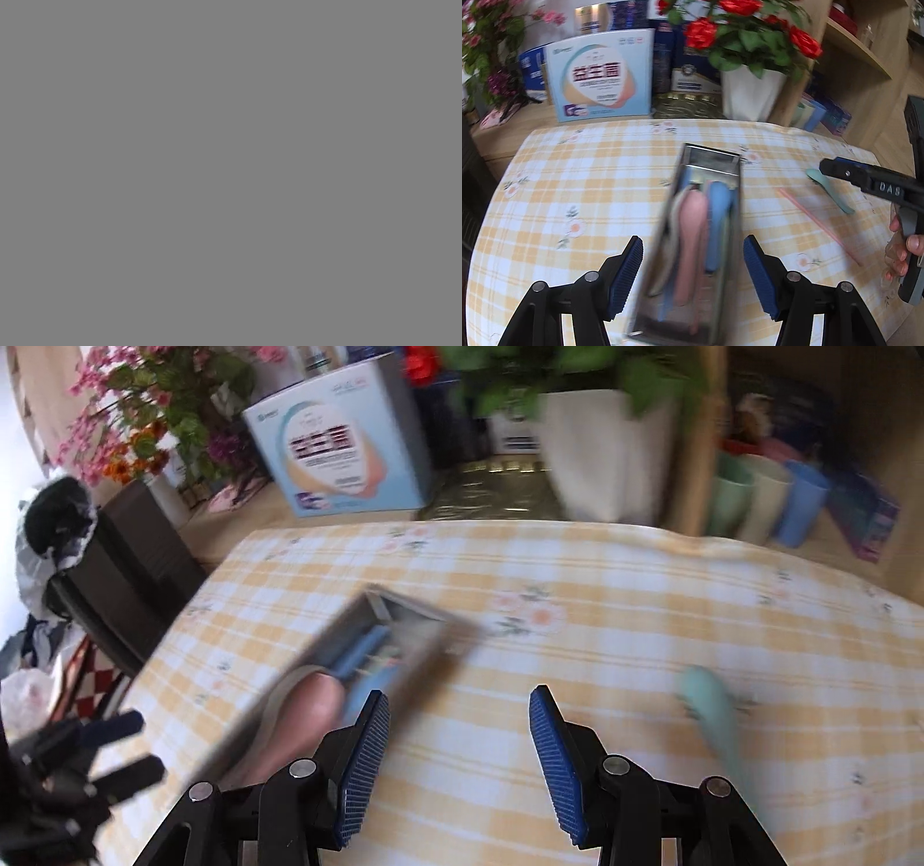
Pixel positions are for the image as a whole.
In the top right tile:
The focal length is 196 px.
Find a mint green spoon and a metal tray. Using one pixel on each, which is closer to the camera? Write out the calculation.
Mint green spoon: pixel (831, 195), depth ~ 34.1 cm
Metal tray: pixel (726, 298), depth ~ 18.8 cm
Comparison: 18.8 < 34.1
Closer to the camera: metal tray
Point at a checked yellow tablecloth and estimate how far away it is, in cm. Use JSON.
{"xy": [592, 180], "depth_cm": 29.4}
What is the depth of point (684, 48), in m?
0.517
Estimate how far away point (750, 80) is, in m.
0.378
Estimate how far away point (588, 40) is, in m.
0.308
